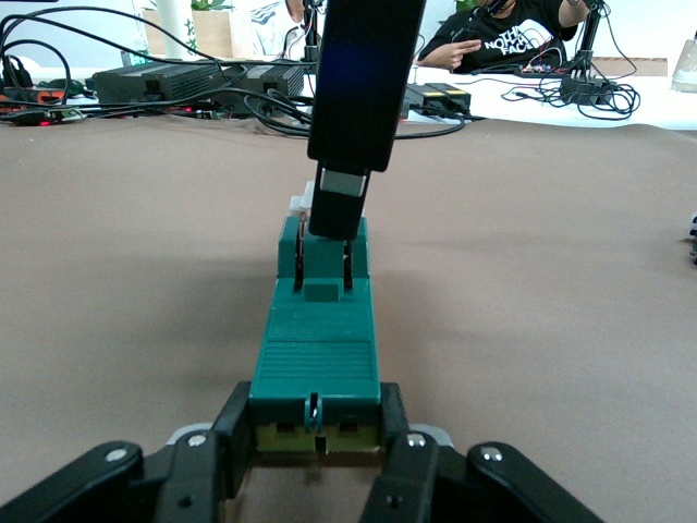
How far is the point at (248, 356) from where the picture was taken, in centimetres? 19.5 cm.
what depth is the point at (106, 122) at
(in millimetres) 593 mm.
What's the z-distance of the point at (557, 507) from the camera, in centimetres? 8.9 cm.
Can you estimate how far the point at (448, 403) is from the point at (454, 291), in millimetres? 84 mm.
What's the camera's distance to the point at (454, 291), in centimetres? 24.3 cm.
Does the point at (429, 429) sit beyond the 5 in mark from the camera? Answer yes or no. Yes.
